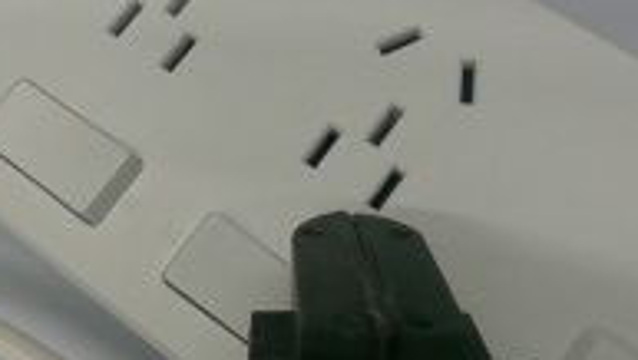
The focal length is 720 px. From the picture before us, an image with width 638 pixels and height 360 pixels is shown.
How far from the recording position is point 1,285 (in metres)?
0.14

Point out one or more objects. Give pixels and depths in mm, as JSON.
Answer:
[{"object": "white power strip", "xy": [299, 71], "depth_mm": 125}, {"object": "switch", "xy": [229, 272], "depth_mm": 113}]

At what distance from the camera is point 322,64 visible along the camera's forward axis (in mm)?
125

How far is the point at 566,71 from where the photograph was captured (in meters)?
0.12

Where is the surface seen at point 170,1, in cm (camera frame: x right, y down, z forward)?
(-2.7, -3.2, 13.1)

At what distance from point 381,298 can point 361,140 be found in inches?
1.75

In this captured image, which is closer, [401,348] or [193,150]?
[401,348]

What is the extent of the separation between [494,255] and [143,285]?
5.5cm

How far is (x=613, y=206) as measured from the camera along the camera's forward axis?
0.371ft

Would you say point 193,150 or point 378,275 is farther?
point 193,150

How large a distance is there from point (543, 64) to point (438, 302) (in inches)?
2.35

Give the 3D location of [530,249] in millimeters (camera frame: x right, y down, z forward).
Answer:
(32, 11, 112)

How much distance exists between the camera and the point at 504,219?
11.4 cm

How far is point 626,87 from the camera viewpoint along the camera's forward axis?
0.393ft

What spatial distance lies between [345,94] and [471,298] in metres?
0.04

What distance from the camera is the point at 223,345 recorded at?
0.11 meters

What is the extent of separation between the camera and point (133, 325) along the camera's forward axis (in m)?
0.11
